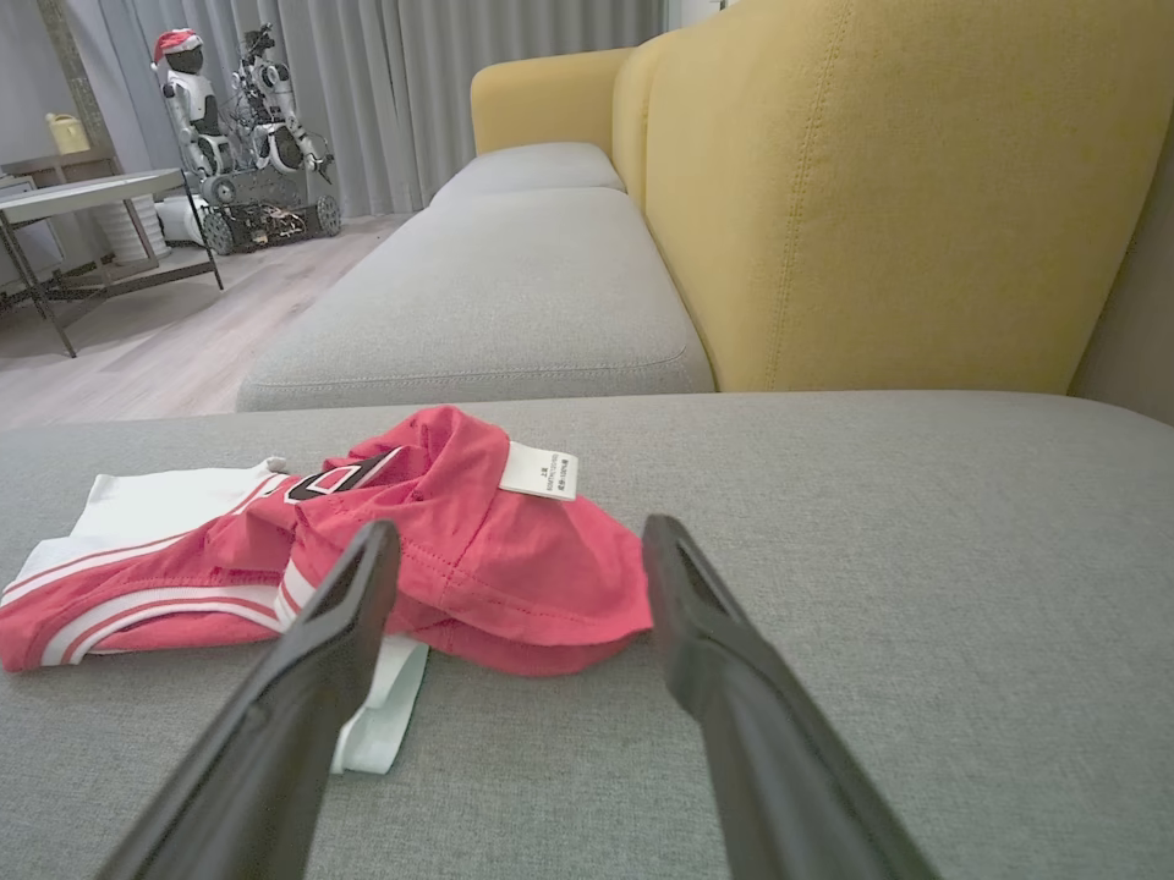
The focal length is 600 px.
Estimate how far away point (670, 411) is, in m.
0.45
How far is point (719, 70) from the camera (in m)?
0.68
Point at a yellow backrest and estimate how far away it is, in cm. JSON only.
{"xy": [899, 160], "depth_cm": 45.5}
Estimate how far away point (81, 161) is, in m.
2.55
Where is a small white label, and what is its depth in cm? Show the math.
Location: (541, 472)
Opposite edges: (506, 465), (576, 480)
Apparent size = √((576 - 506)² + (480 - 465)²) = 72 px
Actual size ≈ 3.0 cm
Depth = focal length × actual size / apparent size = 600 × 3.0 / 72 = 25.0 cm
